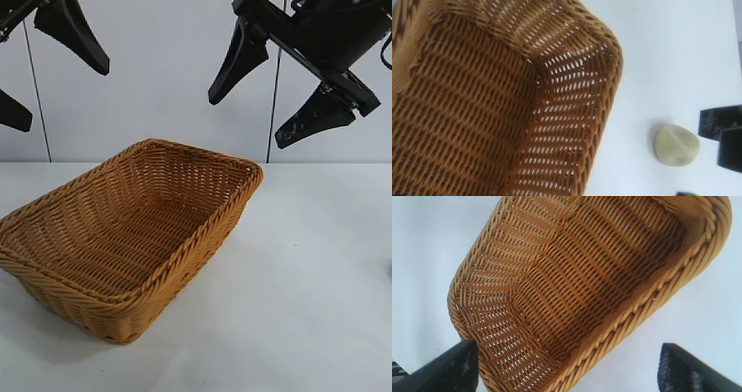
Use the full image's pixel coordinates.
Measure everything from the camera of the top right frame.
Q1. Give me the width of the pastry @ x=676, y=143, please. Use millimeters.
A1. ~58 millimeters

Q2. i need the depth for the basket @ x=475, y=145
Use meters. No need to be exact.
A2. ~0.33 meters

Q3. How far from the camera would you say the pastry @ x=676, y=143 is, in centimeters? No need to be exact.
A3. ~50 centimeters

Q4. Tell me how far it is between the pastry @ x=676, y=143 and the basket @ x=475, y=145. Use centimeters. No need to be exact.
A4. ~29 centimeters

